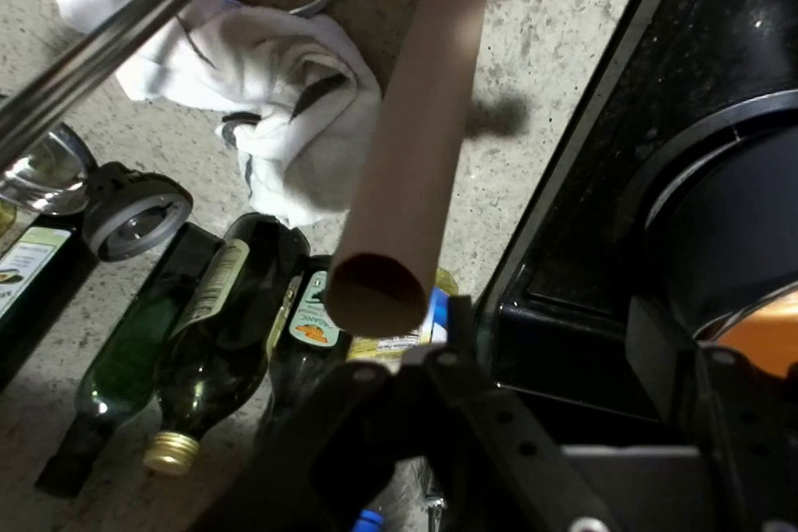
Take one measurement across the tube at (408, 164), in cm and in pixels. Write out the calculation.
Actual size ≈ 3.7 cm
Endpoints: (368, 155), (454, 175)
Apparent size = √((454 − 368)² + (175 − 155)²) = 88 px
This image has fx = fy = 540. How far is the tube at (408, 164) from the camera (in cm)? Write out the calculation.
Depth = focal length × actual size ÷ apparent size = 540 × 3.7 ÷ 88 = 22.7 cm
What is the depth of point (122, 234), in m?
0.503
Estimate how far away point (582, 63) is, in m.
0.408
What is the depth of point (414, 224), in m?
0.196
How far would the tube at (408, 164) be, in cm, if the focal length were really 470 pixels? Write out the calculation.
Depth = focal length × actual size ÷ apparent size = 470 × 3.7 ÷ 88 = 19.8 cm
